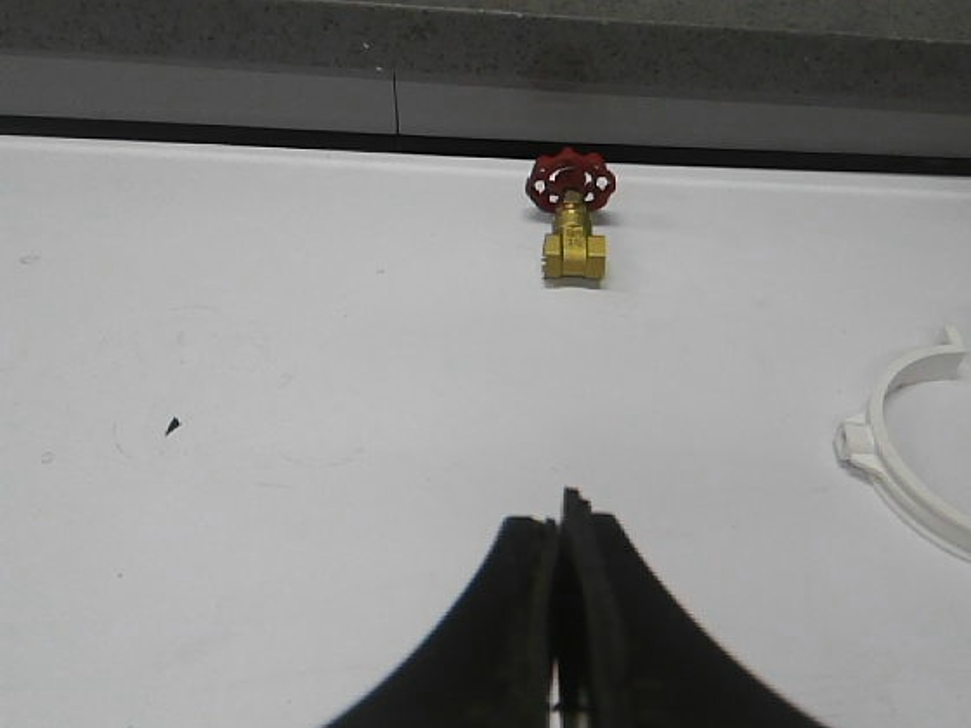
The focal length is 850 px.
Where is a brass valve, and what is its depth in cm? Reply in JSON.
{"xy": [573, 184], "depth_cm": 49.1}
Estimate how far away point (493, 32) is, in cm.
48.6
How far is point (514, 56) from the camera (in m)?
0.50
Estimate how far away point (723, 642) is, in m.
0.34
